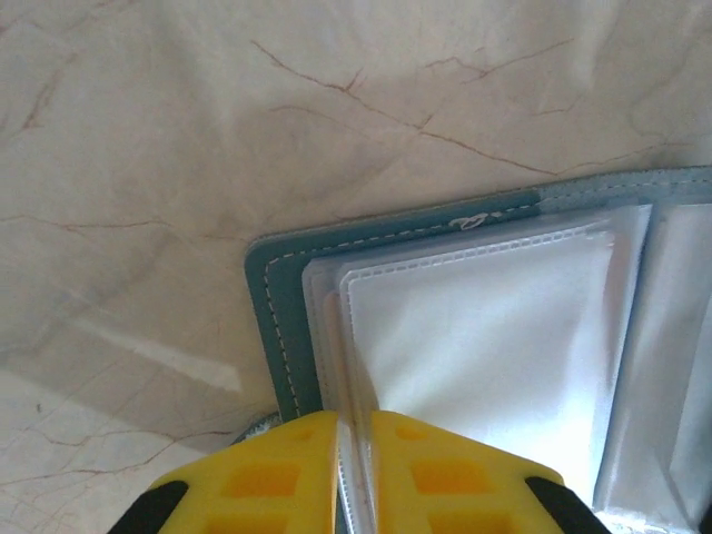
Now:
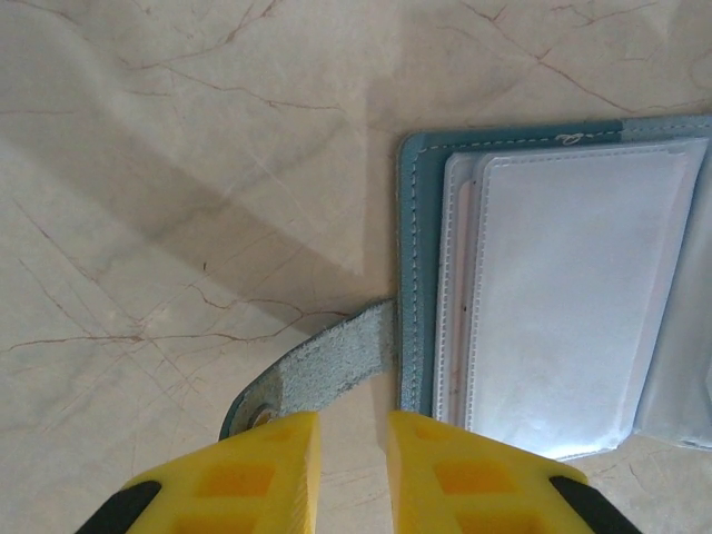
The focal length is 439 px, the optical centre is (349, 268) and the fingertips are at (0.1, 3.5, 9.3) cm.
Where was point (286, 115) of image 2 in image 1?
[93, 238]
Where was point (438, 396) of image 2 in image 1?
[346, 508]
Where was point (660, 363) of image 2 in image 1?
[618, 445]
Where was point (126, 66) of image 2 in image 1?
out of view
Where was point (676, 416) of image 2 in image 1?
[640, 501]
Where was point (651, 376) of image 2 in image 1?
[608, 459]
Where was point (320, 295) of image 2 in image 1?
[191, 418]
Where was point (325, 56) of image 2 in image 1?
[125, 164]
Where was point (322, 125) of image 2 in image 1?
[142, 243]
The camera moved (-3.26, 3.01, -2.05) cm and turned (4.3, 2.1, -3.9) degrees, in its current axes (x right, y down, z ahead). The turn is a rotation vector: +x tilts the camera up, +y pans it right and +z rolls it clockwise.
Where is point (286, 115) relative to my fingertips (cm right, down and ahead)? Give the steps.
In image 1: (93, 238)
Lens distortion: small
With the camera's turn undone = (93, 238) rotated by (-4.3, -2.1, 3.9) degrees = (74, 252)
Shift in x = 74 − 286 = -212 px
Pixels from centre = 74 − 349 = -275 px
Depth = (focal length × move right − pixels from centre × move ahead) / shift = (439 × (-3.26) − (-275) × (-2.05)) / (-212) = (-1431.14 − 563.75) / (-212) = -1994.89 / (-212) = 9.4 cm
Right of the camera = (x − centre x) × depth / focal length = (286 − 349) × 9.4 / 439 = -1.3 cm
Down from the camera = (y − centre y) × depth / focal length = (115 − 268) × 9.4 / 439 = -3.3 cm
Offset = (right, down, depth) − fingertips = (-1.3, -3.3, 9.4) − (0.1, 3.5, 9.3) = (-1.4, -6.8, 0.1) cm
Is that point where the fingertips would close? no
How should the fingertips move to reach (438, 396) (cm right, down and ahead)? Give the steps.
In image 1: (346, 508)
Lens distortion: small
With the camera's turn undone = (346, 508) rotated by (-4.3, -2.1, 3.9) degrees = (311, 552)
Shift in y = 552 − 396 = 156 px
Pixels from centre = 552 − 268 = 284 px
Depth = (focal length × move down − pixels from centre × move ahead) / shift = (439 × 3.01 − 284 × (-2.05)) / 156 = (1321.39 − (-582.2)) / 156 = 1903.59 / 156 = 12.2 cm
Right of the camera = (x − centre x) × depth / focal length = (438 − 349) × 12.2 / 439 = 2.5 cm
Down from the camera = (y − centre y) × depth / focal length = (396 − 268) × 12.2 / 439 = 3.6 cm
Offset = (right, down, depth) − fingertips = (2.5, 3.6, 12.2) − (0.1, 3.5, 9.3) = (2.4, 0.1, 2.9) cm
Is that point where the fingertips would close? no
